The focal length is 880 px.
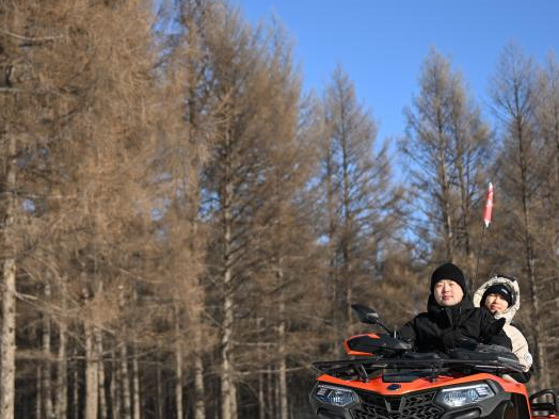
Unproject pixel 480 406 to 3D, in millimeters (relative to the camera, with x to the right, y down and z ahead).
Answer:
(1225, 1202, 5319)

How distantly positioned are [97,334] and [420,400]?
1741 centimetres

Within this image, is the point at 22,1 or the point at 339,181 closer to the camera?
the point at 22,1

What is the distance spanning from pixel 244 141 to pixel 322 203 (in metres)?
5.09

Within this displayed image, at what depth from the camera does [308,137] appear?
2846 cm

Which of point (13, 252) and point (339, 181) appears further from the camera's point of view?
point (339, 181)

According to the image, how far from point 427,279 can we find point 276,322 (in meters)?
5.89

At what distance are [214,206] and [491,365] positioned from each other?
2131cm

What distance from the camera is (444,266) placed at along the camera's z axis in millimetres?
6630

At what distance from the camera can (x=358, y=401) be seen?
216 inches

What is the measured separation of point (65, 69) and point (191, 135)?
18.6 ft

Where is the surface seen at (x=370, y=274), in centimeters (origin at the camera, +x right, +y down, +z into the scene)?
(336, 240, 3241)

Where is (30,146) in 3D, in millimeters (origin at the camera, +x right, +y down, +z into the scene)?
(-4481, -1129, 15848)

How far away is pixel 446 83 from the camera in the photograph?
28379mm

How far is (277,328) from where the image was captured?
3002 centimetres

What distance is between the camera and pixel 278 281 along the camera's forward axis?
2877 cm

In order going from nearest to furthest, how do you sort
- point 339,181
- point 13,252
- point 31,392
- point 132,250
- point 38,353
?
point 13,252 < point 132,250 < point 38,353 < point 339,181 < point 31,392

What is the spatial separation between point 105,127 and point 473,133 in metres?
14.9

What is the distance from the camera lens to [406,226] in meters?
28.5

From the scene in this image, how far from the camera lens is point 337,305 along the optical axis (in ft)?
103

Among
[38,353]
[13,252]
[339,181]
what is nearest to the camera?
[13,252]

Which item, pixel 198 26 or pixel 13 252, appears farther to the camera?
pixel 198 26

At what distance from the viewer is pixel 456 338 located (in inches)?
248
